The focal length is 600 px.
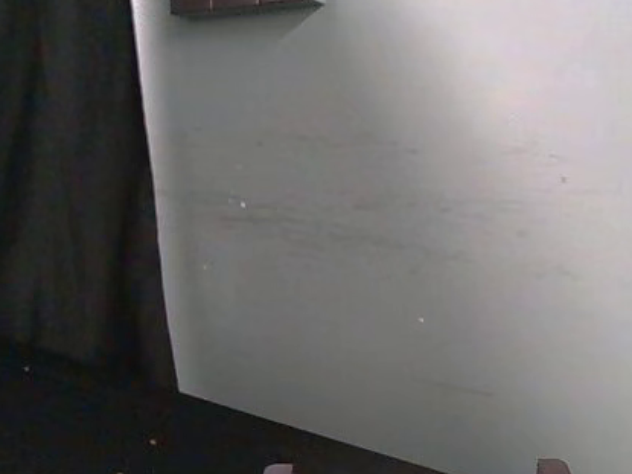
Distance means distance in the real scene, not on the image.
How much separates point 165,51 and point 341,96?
1.161ft

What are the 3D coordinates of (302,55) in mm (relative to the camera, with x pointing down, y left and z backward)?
(-262, 18, -885)

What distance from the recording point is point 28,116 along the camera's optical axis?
0.95 meters

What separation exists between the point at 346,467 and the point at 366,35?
0.57m

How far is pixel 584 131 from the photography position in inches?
26.72

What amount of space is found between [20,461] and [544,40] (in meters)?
0.70

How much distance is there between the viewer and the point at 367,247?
0.86 metres

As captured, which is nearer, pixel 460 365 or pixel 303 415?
pixel 460 365

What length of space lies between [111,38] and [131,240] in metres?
0.31

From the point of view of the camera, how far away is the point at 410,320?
2.736 ft

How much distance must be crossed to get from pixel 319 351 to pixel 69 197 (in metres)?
0.47

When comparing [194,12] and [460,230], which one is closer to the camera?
[460,230]

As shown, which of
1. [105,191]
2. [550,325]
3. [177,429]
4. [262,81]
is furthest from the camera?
[105,191]

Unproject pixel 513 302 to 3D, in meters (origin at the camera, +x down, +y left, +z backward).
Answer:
(0.084, -0.254, -0.748)

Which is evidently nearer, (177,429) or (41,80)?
(177,429)

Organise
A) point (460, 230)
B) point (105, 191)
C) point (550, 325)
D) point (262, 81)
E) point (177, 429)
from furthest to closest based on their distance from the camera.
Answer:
1. point (105, 191)
2. point (262, 81)
3. point (460, 230)
4. point (550, 325)
5. point (177, 429)

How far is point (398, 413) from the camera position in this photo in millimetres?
863

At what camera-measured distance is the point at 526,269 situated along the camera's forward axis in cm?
73.5

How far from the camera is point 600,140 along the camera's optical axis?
0.67 meters

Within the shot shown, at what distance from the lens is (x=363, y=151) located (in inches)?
33.26

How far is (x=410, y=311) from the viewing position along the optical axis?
2.731ft

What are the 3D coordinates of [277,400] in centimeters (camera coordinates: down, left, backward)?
(27.0, 6.1, -99.1)

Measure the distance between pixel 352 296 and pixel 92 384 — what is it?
1.202 ft
